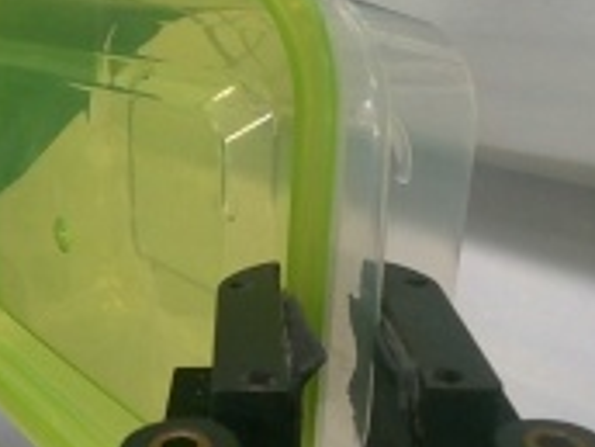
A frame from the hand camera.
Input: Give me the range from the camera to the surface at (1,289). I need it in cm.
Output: 24.0 centimeters
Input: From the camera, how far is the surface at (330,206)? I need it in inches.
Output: 3.8 inches
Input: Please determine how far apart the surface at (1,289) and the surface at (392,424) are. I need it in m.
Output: 0.190 meters
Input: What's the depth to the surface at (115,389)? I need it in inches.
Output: 8.4 inches
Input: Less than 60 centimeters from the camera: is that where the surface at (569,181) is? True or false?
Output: true
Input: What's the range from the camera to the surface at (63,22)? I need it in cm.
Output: 19.5 centimeters
